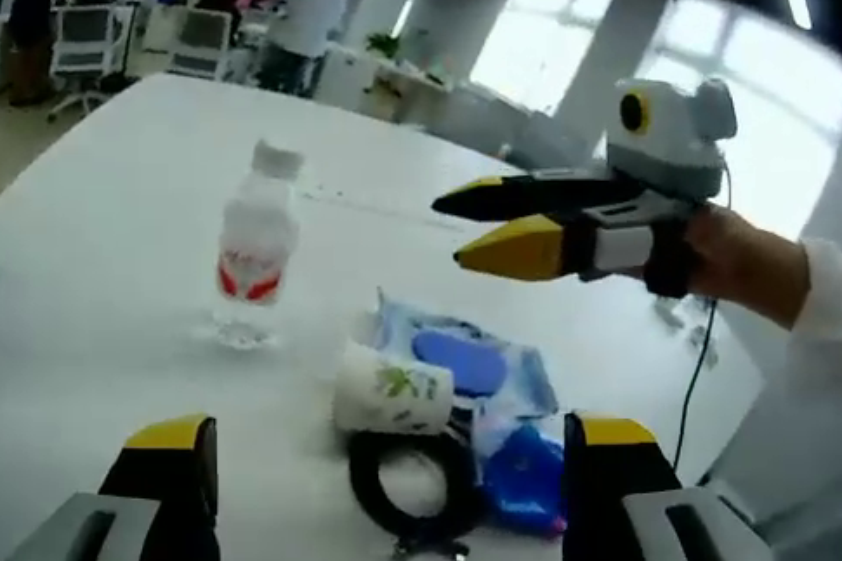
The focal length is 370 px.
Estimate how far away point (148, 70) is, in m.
2.912
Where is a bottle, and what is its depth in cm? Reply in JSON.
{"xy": [259, 238], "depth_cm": 22.8}
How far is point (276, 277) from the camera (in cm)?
25.1
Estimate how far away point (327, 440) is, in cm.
25.6
